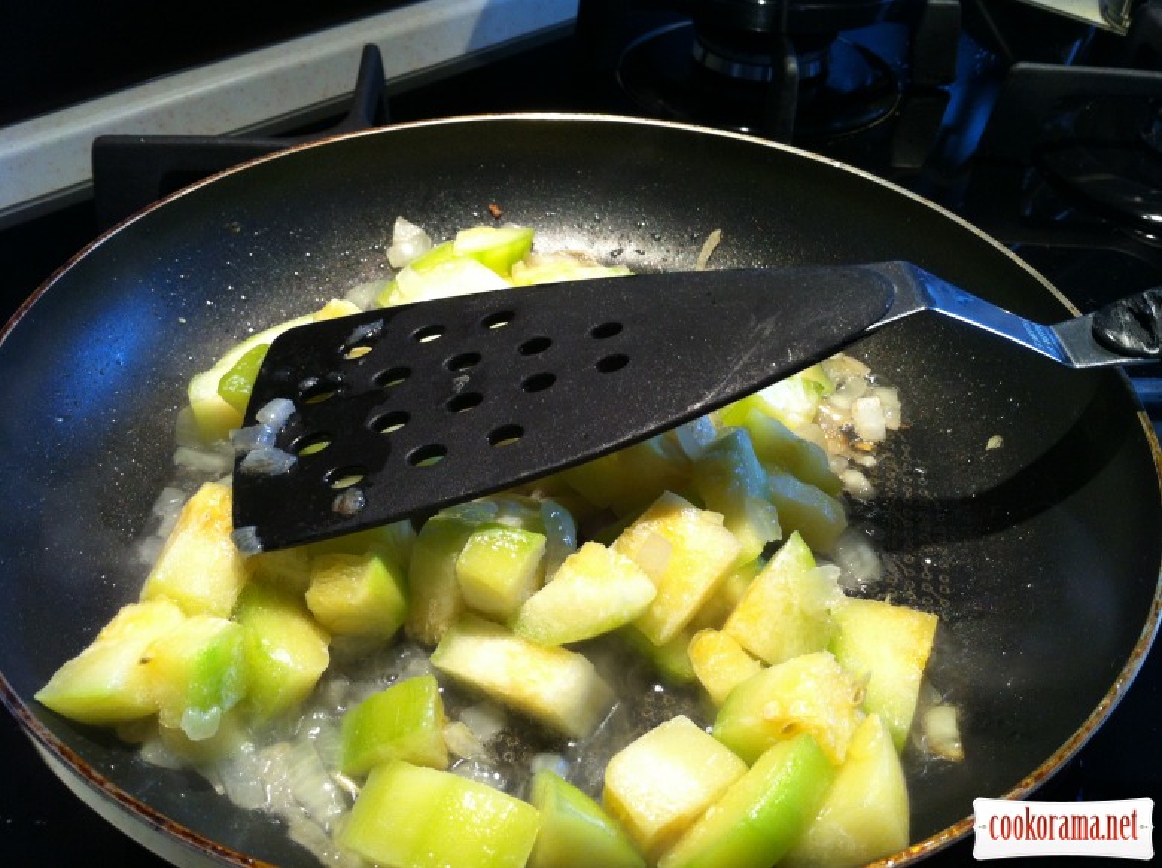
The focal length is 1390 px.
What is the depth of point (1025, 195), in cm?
50.5
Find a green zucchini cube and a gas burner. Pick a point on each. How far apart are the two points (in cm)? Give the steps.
Green zucchini cube: pixel (397, 727), depth ~ 32.0 cm
Gas burner: pixel (759, 84), depth ~ 52.9 cm
Difference across the image ~ 23.0 cm
Depth difference = 52.9 - 32.0 = 20.9 cm
Distance = sqrt(difference across the image**2 + depth difference**2) = sqrt(23.0**2 + 20.9**2) = 31.1 cm
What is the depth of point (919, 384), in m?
0.43
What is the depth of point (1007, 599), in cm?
37.0
